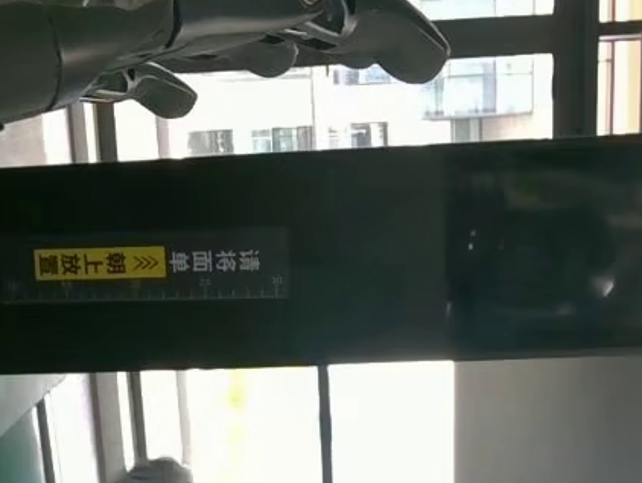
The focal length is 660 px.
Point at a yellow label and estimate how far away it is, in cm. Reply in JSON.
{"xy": [117, 262], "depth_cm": 46.0}
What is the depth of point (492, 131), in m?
2.69
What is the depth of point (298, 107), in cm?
273.9
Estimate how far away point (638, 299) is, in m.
0.43
